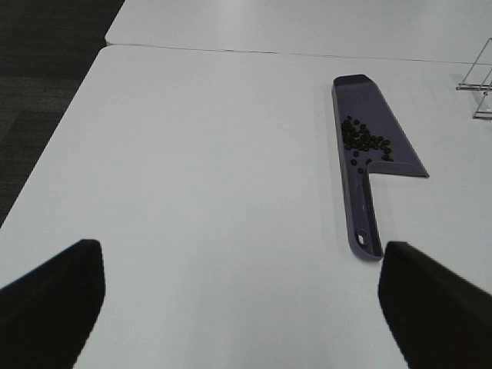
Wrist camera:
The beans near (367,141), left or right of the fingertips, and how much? 17.2cm right.
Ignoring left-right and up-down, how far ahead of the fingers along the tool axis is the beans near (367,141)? 39.2cm.
